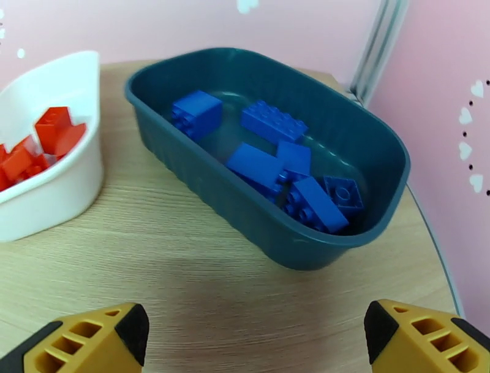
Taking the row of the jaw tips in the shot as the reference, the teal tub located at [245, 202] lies above it.
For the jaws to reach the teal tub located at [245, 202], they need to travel 0.6 cm to the left, 1.4 cm up and 6.9 cm forward.
